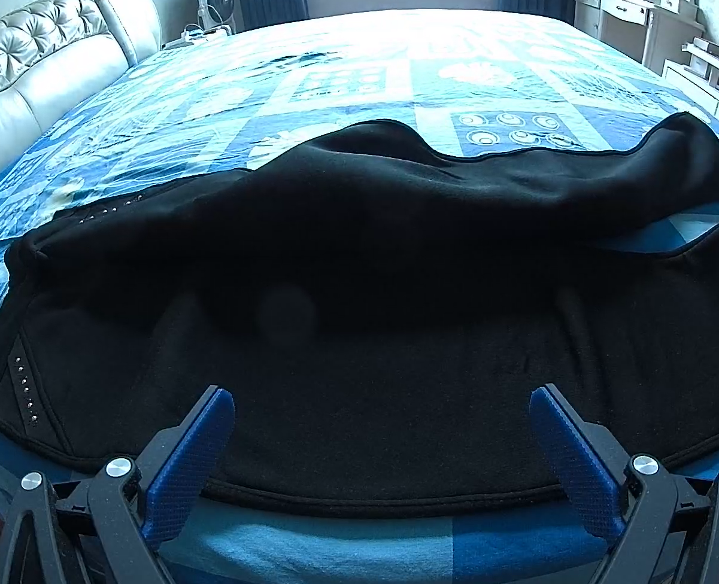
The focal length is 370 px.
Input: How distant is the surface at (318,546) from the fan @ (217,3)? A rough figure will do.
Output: 114 inches
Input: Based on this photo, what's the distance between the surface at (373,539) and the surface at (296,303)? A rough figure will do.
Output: 5 inches
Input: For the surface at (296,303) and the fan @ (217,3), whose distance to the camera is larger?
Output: the fan @ (217,3)
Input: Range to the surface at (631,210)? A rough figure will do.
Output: 8 inches
